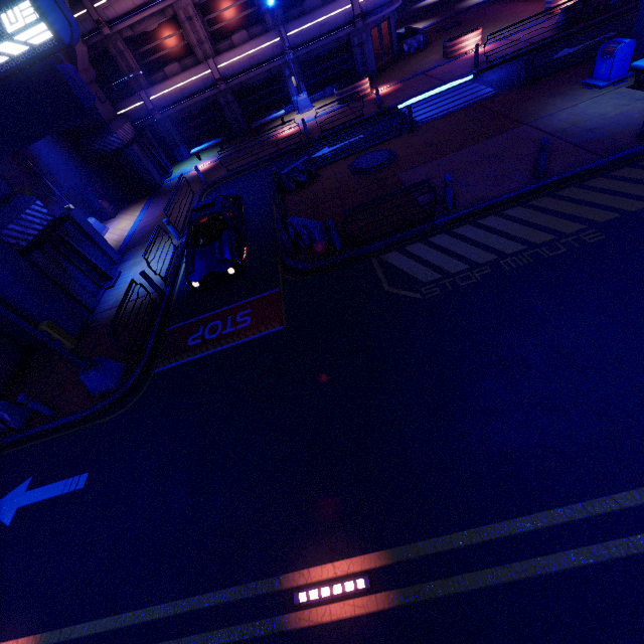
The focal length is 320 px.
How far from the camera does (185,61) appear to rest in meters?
21.5

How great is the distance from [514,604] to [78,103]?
9470mm

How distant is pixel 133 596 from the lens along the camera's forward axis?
5.70 meters

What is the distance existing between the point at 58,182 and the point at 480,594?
25272 millimetres

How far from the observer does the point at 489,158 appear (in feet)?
36.6

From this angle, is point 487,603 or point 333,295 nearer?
point 487,603

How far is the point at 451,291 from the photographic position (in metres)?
8.00

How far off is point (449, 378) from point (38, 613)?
8977mm

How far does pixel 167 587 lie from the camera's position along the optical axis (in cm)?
562

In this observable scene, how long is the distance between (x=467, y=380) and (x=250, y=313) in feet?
21.1

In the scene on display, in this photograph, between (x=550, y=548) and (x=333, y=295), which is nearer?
(x=550, y=548)

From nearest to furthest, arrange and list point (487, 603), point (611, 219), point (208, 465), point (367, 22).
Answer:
point (487, 603)
point (208, 465)
point (611, 219)
point (367, 22)

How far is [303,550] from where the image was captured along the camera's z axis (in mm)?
5324

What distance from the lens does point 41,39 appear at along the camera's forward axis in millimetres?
4508

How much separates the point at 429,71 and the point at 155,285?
20.8m

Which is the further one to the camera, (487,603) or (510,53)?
(510,53)

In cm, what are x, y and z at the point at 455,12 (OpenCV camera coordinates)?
(1225, -2844, 2959)

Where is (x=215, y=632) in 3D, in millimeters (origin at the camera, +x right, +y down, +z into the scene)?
(-1641, 4798, 4977)

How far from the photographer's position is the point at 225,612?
5.11 meters

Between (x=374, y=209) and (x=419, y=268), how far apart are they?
353cm

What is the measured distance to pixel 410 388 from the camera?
6629 millimetres

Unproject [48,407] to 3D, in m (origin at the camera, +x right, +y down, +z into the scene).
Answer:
(-7.80, 2.43, 9.20)

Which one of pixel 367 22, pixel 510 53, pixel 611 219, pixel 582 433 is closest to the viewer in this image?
pixel 582 433
